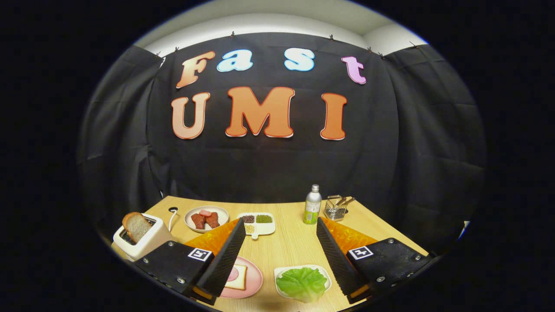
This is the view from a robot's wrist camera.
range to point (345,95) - 69.7cm.
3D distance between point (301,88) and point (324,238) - 79.0cm.
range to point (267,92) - 67.4cm.
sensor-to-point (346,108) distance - 71.5cm.
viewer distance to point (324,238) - 10.9cm.
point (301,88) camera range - 67.6cm.
